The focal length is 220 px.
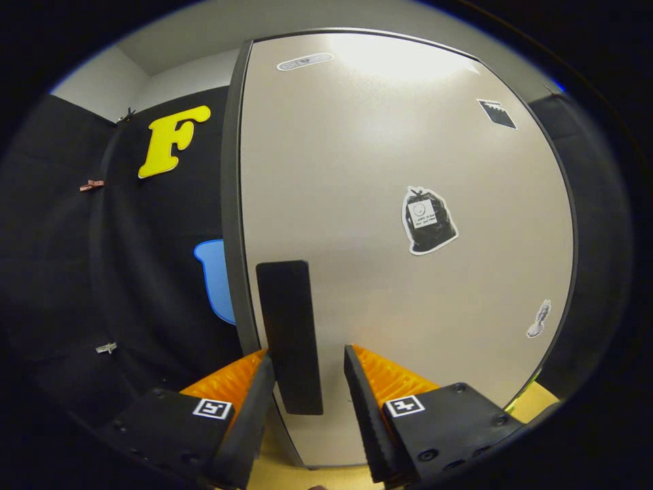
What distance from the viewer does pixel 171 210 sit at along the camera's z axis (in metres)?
0.557

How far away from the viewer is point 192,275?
56.4 centimetres

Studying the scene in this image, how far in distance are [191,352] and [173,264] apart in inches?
12.80

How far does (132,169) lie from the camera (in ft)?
1.710

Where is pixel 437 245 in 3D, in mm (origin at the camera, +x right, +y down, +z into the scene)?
(91, 0, 168)

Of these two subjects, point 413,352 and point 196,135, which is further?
point 196,135

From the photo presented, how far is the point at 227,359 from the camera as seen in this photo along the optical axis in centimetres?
55.6

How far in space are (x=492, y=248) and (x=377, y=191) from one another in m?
0.131

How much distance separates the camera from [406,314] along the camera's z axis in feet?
0.560

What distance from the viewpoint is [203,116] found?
1.875 feet

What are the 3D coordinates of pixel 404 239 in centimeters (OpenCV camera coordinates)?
(6.1, -0.5, 16.6)

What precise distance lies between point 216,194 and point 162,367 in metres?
0.692

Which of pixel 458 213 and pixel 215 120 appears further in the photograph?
pixel 215 120

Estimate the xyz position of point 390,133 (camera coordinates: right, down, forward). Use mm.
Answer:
(56, -110, 164)

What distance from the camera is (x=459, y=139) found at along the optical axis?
0.551ft

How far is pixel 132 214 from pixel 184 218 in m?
0.215

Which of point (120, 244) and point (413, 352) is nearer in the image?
point (413, 352)

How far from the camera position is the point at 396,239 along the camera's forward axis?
0.542ft

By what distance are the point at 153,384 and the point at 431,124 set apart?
103.8 cm

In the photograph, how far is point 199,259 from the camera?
567 mm

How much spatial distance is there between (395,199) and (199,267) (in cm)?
59.7
